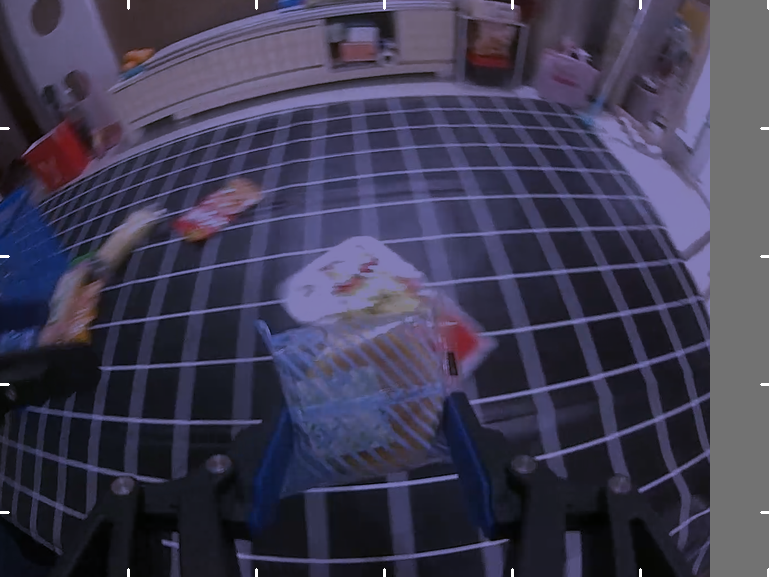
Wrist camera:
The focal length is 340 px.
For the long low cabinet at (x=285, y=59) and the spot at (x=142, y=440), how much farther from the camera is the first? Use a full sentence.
Depth-wise, the long low cabinet at (x=285, y=59) exceeds the spot at (x=142, y=440) by 109.4 centimetres.

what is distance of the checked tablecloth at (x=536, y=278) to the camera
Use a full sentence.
The photo places the checked tablecloth at (x=536, y=278) at a depth of 24.8 centimetres.

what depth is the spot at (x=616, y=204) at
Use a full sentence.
The photo places the spot at (x=616, y=204) at a depth of 28.7 centimetres.

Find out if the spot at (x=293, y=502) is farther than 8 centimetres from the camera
Yes

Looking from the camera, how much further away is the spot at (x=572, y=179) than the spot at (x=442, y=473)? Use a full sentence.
How much farther the spot at (x=572, y=179) is than the spot at (x=442, y=473) from the camera: 13.3 centimetres.

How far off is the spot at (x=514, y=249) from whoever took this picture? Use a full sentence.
The distance between the camera and the spot at (x=514, y=249) comes out to 26.6 centimetres.

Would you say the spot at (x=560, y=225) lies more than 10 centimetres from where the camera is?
Yes

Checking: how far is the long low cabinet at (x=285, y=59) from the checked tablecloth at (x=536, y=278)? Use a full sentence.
The distance from the long low cabinet at (x=285, y=59) to the checked tablecloth at (x=536, y=278) is 156.4 centimetres.

